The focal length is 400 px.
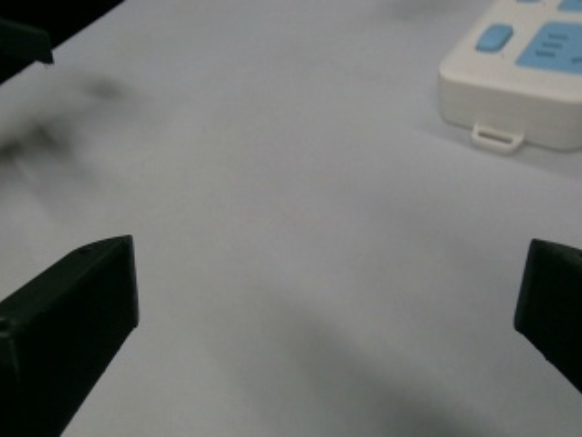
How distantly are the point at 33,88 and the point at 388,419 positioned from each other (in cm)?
49.0

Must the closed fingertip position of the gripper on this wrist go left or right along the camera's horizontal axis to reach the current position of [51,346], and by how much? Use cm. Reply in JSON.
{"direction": "left", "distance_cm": 4.5}

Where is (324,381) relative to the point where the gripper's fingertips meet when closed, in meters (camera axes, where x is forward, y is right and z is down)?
(0.038, 0.006, 0.056)

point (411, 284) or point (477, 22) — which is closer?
point (411, 284)

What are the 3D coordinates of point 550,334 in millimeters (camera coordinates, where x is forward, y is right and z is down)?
(84, 55, 24)

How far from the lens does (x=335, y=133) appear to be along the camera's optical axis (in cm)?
23.0

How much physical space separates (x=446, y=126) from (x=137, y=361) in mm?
192

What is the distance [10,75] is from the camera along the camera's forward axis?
0.53m

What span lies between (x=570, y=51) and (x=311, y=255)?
0.465 ft

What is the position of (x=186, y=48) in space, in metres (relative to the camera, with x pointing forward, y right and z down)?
(0.368, -0.098, -0.160)

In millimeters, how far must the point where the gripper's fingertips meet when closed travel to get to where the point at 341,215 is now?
84

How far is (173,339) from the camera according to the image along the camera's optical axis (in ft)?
0.60

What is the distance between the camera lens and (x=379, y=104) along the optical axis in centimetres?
23.3

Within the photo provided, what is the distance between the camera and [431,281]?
0.16 metres

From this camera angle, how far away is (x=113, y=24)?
47.6 centimetres

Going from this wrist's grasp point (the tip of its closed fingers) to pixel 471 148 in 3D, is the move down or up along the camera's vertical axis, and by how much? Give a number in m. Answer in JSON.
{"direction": "up", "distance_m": 0.040}

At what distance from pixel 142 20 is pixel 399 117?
1.210 feet

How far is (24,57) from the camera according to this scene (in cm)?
30.5

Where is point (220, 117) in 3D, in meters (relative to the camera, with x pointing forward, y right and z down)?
(0.280, -0.050, -0.072)

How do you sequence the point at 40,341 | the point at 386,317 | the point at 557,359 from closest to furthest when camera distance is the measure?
the point at 40,341, the point at 557,359, the point at 386,317

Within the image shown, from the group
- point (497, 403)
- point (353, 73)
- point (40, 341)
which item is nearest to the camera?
point (40, 341)

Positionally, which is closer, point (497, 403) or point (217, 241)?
point (497, 403)

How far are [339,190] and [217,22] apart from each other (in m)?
0.26

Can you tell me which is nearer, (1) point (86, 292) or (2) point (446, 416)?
(1) point (86, 292)

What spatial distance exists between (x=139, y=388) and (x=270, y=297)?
0.233 feet

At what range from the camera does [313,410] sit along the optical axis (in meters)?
0.15

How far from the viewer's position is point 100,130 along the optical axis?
328 mm
